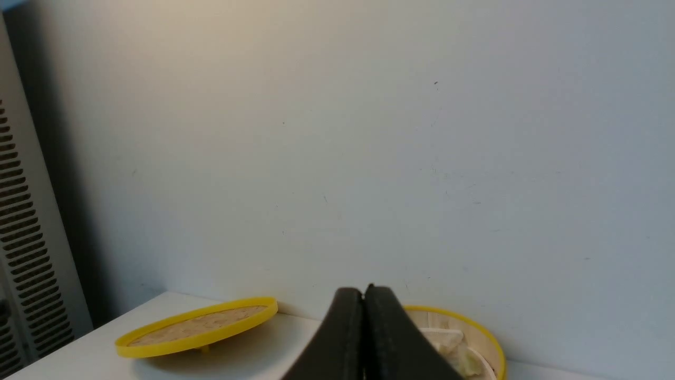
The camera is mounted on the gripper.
- What's the straight distance from the spot at pixel 123,352 over to the spot at pixel 79,335 in centimetres? Format: JSON
- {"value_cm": 60.8}
- Taking 70cm as the threshold, is the spot at pixel 26,44 beyond it from the camera? Format: JSON
- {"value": true}
- Which is closer to where the photo was taken from, the spot at pixel 40,28 or the spot at pixel 79,335? Format: JSON
- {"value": "spot at pixel 40,28"}
